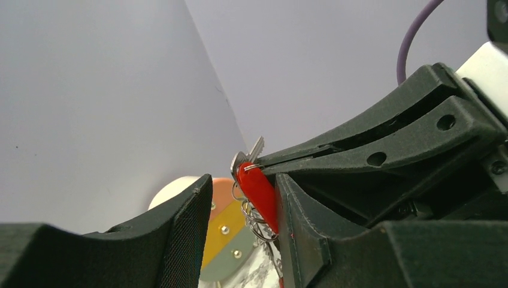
1. Under 20 millimeters from my fingertips to the red-headed key near (256, 187)?
yes
